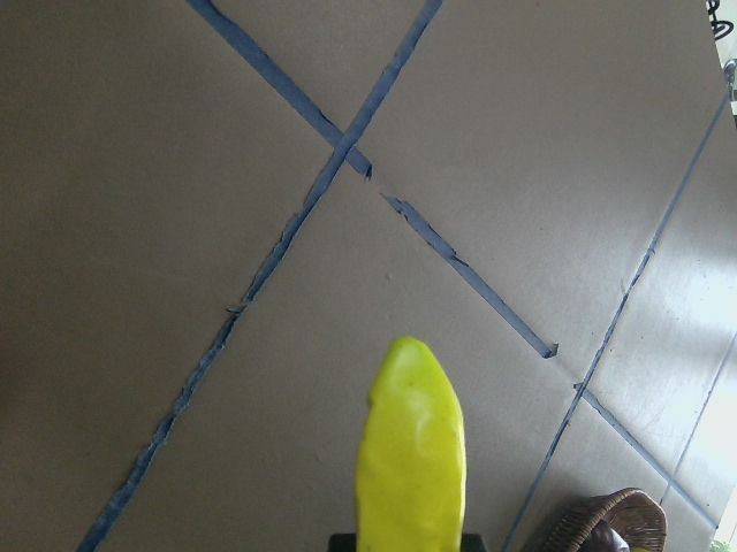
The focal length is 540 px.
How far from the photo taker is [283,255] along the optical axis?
295mm

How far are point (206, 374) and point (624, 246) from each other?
17.47 inches

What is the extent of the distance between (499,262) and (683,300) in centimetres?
39.7

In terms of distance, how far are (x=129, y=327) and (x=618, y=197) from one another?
1.490 ft

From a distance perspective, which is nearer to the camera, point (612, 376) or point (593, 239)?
point (593, 239)

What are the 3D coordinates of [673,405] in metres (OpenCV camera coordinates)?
(0.419, 0.175, 0.737)

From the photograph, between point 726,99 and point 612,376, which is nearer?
point 612,376

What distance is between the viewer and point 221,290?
0.905 ft

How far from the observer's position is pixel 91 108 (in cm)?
22.2

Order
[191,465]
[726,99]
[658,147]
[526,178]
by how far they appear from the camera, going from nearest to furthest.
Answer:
[191,465], [526,178], [658,147], [726,99]

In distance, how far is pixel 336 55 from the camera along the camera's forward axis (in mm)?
289

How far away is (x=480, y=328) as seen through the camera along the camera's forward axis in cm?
42.2

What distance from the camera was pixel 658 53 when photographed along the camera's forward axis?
506 millimetres

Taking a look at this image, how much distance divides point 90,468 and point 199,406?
0.185ft

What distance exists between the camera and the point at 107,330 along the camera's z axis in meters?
0.245

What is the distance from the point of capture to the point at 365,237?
329 mm

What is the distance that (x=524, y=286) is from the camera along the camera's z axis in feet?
1.472

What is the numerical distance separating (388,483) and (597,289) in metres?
0.449

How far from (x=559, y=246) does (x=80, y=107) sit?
381 millimetres

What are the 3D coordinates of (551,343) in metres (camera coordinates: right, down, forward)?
(0.168, 0.059, 0.495)

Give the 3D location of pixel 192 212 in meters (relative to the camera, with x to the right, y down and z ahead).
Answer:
(-0.085, -0.032, 0.258)

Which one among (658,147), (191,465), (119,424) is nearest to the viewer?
(119,424)

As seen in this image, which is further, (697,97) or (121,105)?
(697,97)
